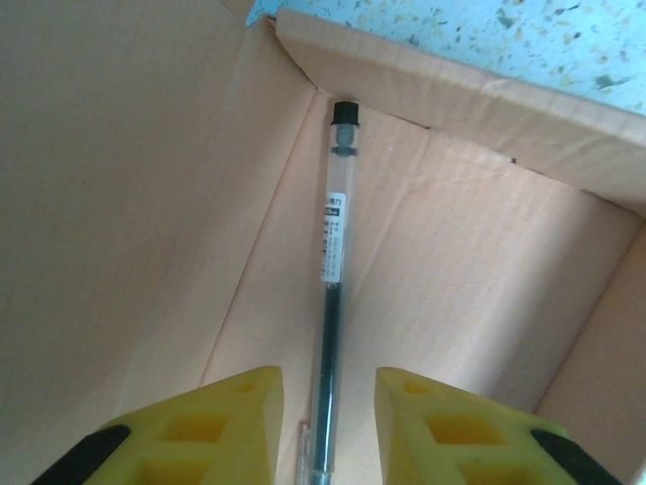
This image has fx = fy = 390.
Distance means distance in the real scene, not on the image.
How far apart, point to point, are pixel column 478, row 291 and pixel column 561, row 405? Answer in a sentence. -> It's about 3.6 centimeters.
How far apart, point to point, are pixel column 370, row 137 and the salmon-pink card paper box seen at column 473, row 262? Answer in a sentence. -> It's about 4.9 centimeters.
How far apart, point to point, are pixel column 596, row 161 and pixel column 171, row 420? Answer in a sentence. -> It's about 10.2 centimeters.
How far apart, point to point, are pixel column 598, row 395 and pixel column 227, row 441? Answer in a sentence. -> It's about 8.6 centimeters.
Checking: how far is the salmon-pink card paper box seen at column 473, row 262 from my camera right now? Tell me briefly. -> Around 11.7 centimeters.
